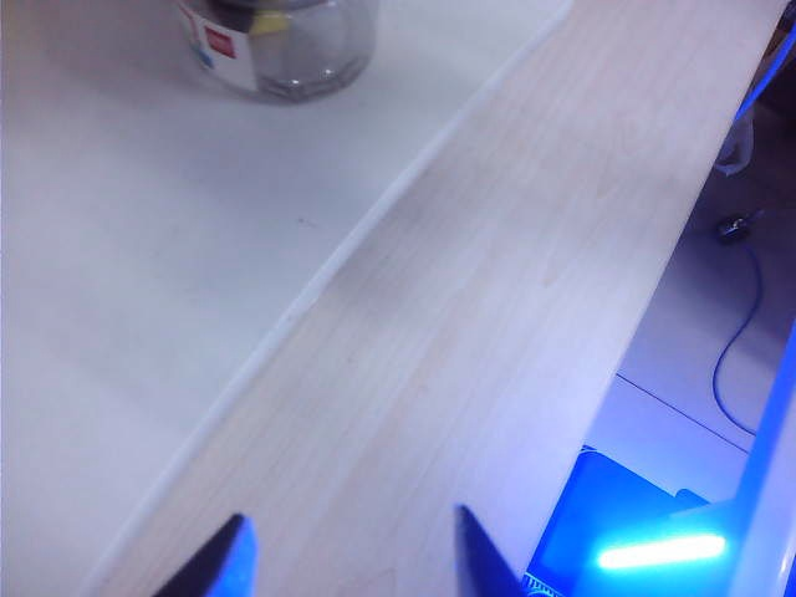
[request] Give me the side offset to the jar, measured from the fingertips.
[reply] 4.5 centimetres left
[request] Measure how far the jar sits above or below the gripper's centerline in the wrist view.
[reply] 5.4 centimetres up
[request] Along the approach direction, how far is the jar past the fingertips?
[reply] 21.7 centimetres
